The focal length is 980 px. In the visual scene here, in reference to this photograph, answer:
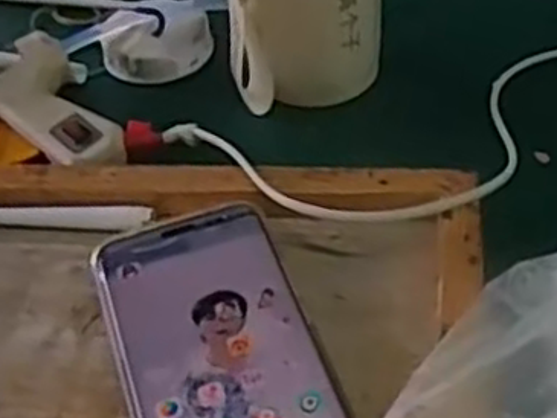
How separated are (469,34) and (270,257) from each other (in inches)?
8.74

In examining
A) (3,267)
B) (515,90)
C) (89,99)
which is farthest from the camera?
(89,99)

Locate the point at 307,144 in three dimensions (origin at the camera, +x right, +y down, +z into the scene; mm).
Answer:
(16, -35, 535)

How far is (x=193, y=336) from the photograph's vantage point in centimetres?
40.8

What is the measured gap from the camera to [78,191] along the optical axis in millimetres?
487

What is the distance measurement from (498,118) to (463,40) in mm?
88

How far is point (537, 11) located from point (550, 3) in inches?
0.48

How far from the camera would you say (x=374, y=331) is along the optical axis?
1.373 ft

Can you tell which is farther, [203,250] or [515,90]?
[515,90]

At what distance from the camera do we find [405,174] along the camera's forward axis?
18.18 inches

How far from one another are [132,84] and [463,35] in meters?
0.197

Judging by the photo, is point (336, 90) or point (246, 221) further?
point (336, 90)

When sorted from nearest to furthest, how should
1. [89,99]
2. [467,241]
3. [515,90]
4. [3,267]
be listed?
[467,241]
[3,267]
[515,90]
[89,99]

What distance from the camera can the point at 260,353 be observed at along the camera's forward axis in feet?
1.306

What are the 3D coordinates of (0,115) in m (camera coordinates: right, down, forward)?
(-0.146, -0.050, 0.528)

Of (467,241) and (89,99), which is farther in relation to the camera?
(89,99)

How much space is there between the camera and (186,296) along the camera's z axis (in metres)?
0.422

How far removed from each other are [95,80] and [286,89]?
0.122 meters

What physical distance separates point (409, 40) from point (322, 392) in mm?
263

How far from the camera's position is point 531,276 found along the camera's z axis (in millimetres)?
333

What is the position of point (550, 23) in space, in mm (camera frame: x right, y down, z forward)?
(164, -112, 579)

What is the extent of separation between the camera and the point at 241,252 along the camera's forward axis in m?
0.436

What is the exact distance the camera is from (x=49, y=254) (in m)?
0.472
